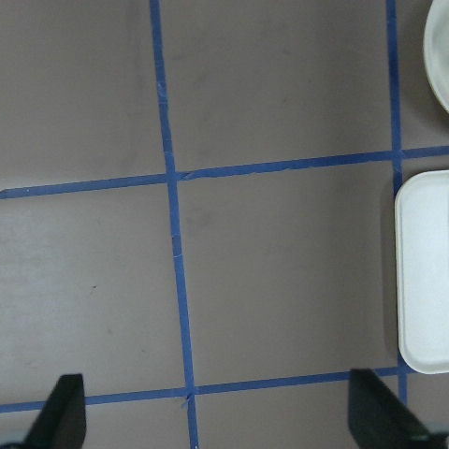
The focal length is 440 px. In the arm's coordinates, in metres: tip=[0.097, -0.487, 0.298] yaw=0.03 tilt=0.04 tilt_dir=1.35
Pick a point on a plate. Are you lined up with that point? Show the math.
Plate: pixel (438, 318)
Spot straight below the gripper: (191, 258)
Error right in the image ~ 0.267 m
Error up in the image ~ -0.074 m
Image right, in the arm's axes = (cos(yaw), sin(yaw)) = (cos(0.03), sin(0.03)) = (1.000, 0.030)
Image up, in the arm's axes = (-sin(yaw), cos(yaw)) = (-0.030, 1.000)
Move = error right * image right + error up * image up = 0.267 * (1.000, 0.030) + (-0.074) * (-0.030, 1.000) = (0.269, -0.066) m
Goal = tip + move = (0.097, -0.487) + (0.269, -0.066) = (0.366, -0.553) m
Length of the move = sqrt(0.269**2 + (-0.066)**2) = 0.277 m
Lined up (within 0.02 m)? 0.277 >= 0.02, so no
